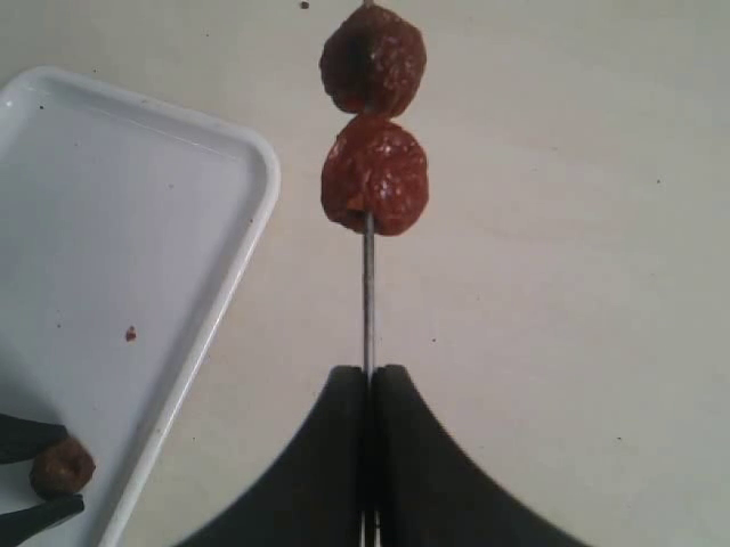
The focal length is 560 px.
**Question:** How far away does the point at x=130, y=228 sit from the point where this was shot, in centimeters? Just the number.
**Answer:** 28.9

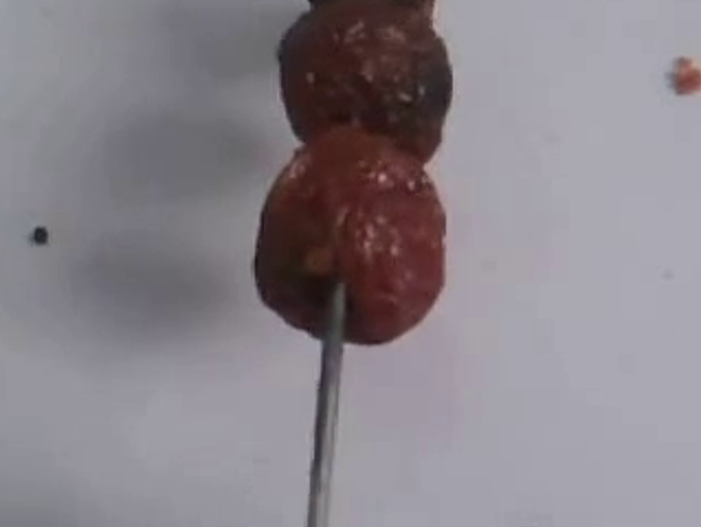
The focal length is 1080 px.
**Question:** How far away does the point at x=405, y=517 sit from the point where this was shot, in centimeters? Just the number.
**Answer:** 16.1

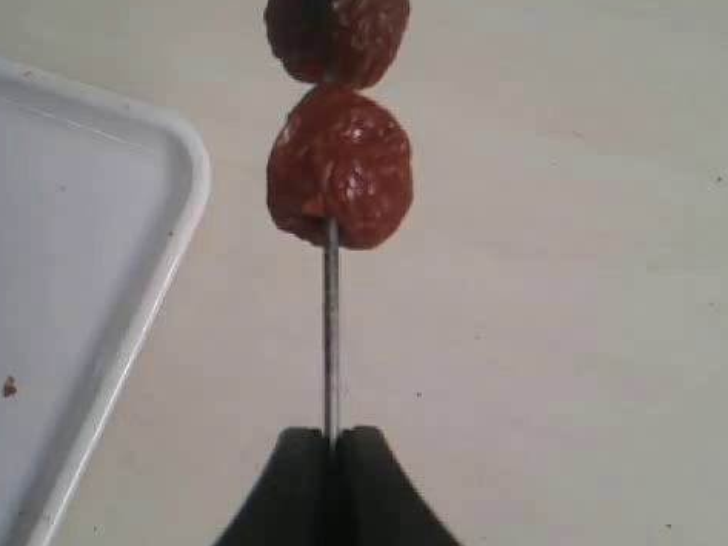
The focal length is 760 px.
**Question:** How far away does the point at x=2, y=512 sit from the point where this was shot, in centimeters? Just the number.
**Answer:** 25.5

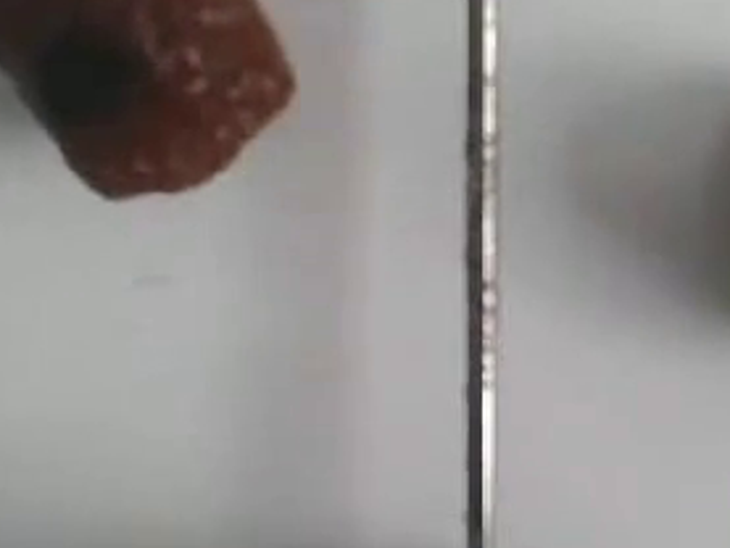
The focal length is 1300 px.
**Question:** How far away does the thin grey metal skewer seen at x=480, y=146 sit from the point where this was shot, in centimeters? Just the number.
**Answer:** 11.3

